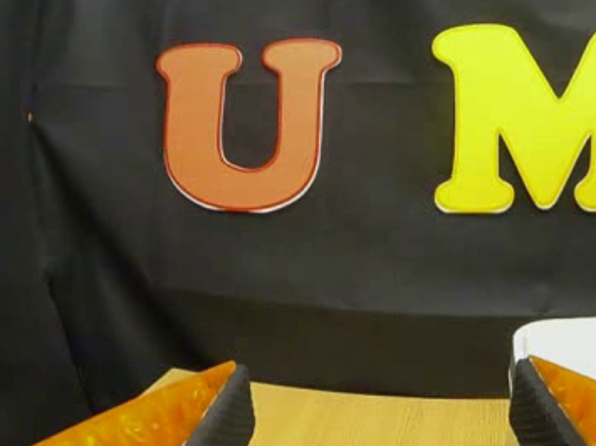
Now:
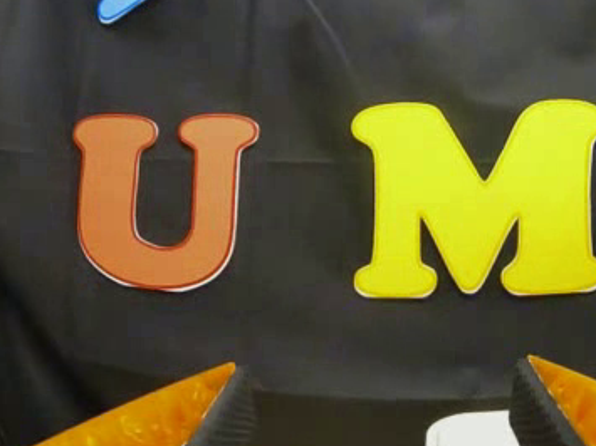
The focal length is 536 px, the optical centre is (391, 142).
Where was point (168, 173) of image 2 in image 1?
[253, 97]
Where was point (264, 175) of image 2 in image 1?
[347, 95]
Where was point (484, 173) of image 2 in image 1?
[558, 92]
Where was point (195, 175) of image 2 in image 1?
[280, 97]
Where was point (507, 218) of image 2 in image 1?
[581, 136]
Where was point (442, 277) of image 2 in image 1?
[519, 193]
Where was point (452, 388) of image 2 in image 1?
[526, 304]
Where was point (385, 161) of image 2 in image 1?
[464, 80]
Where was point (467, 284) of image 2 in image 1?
[542, 200]
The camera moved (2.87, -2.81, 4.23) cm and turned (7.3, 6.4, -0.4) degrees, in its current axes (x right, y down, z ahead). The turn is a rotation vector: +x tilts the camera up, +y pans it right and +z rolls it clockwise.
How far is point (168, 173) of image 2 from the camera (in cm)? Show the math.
Match in image 1: (253, 97)
Lens distortion: too large to triangulate
Estimated depth ≈ 74.0 cm
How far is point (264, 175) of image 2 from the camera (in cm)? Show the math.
Match in image 1: (347, 95)
Lens distortion: too large to triangulate
Estimated depth ≈ 71.8 cm
